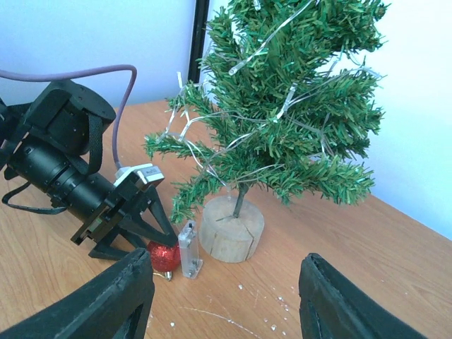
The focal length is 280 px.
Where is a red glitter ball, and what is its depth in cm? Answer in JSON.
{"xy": [165, 258], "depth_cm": 34.7}
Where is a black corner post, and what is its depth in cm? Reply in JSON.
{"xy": [201, 10], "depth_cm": 82.8}
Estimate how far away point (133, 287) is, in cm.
7.9
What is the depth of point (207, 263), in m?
0.396
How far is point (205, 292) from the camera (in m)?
0.359
